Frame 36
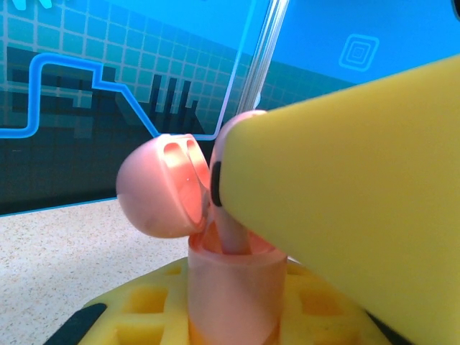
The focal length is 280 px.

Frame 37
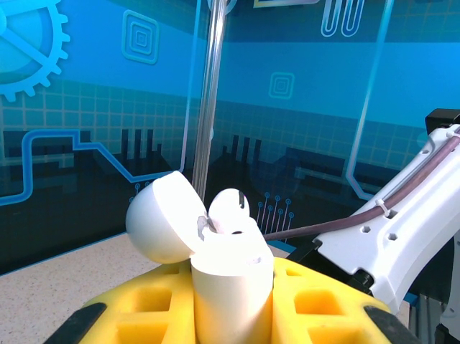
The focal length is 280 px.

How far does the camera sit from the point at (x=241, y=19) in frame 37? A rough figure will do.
88 centimeters.
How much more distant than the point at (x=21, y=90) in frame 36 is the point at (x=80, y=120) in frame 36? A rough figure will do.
9 centimeters.
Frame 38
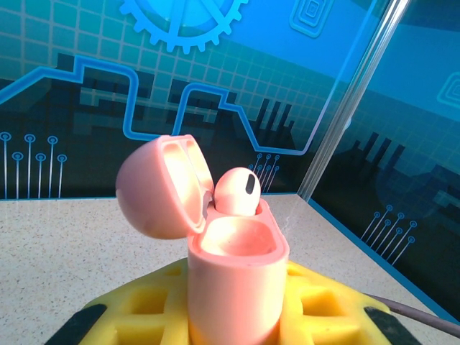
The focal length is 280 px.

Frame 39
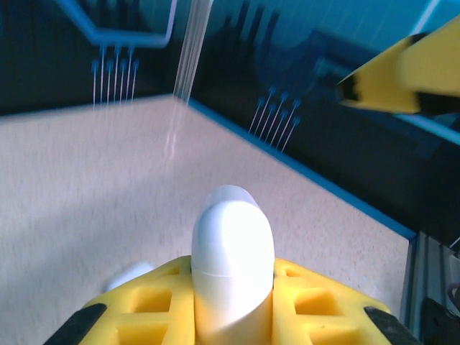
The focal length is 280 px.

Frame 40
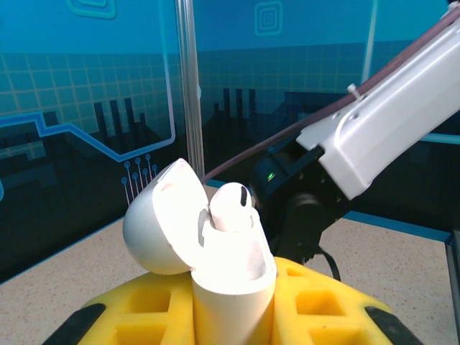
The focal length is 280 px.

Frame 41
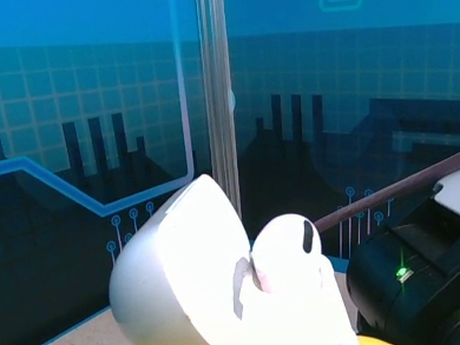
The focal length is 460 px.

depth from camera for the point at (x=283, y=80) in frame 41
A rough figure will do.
84 centimeters.
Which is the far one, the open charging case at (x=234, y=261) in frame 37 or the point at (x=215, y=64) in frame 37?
The point at (x=215, y=64) in frame 37.
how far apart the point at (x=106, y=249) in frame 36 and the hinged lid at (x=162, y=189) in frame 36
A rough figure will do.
52 centimeters.
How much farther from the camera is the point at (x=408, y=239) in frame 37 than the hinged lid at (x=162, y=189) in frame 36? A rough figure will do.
14 centimeters.
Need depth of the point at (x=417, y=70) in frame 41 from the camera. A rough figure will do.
68 centimeters.
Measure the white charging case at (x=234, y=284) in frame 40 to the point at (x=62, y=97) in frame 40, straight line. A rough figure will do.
66 centimeters.
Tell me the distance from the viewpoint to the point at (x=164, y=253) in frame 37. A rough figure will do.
7 centimeters.
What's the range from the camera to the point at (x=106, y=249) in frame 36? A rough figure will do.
50 centimeters.
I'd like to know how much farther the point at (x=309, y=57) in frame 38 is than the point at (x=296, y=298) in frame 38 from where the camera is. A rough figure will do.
70 centimeters.
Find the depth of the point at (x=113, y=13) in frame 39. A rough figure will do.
59 centimeters.
